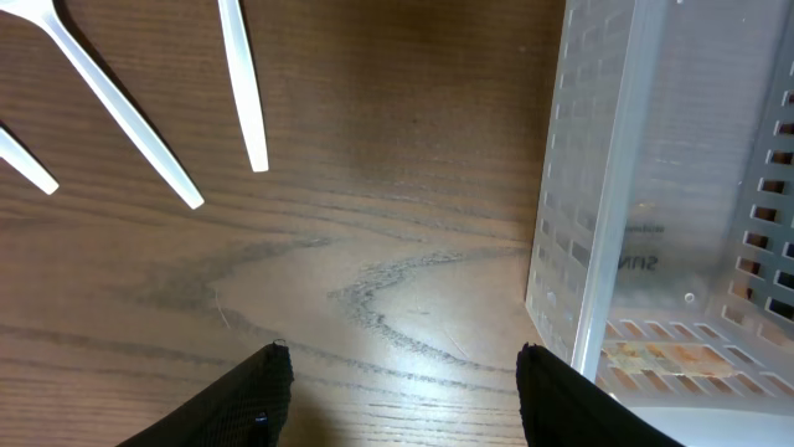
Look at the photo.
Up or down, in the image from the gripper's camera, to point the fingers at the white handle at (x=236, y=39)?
up
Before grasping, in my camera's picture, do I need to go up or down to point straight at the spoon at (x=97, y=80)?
up
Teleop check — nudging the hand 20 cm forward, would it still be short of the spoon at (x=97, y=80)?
no
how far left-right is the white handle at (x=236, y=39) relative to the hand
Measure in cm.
left by 7.6 cm
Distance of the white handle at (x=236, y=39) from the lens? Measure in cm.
18.6 cm
